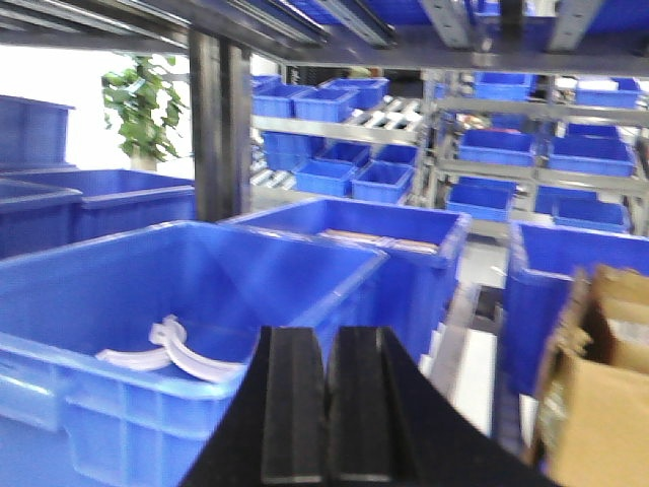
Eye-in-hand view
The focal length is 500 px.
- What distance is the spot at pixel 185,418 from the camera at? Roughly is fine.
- 0.34 m
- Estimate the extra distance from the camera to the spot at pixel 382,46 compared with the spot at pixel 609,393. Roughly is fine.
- 0.62 m
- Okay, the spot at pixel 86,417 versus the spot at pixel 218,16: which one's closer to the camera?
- The spot at pixel 86,417
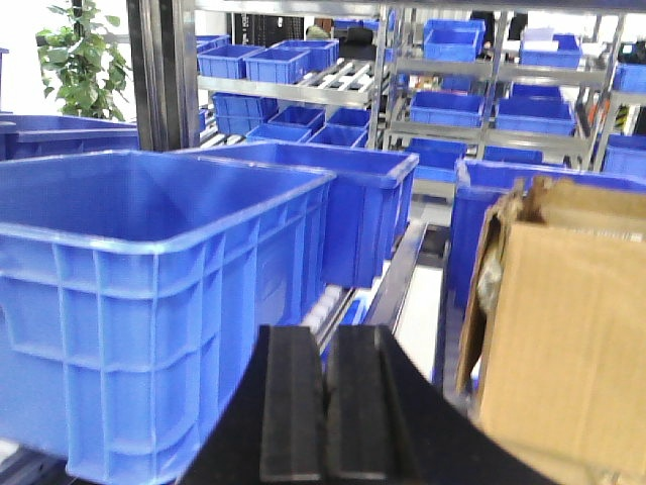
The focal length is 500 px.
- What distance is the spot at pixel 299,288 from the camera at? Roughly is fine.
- 0.63 m
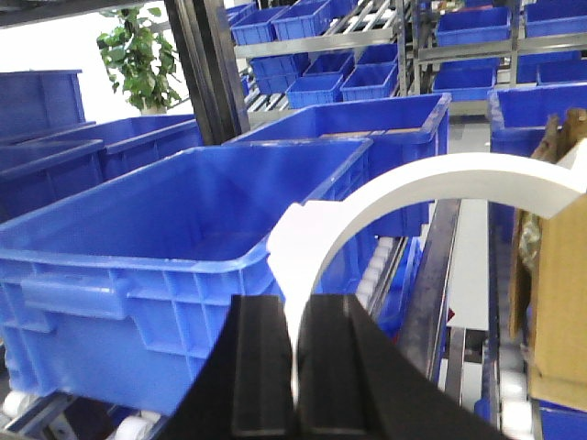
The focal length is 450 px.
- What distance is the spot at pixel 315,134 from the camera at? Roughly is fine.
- 1.17 m
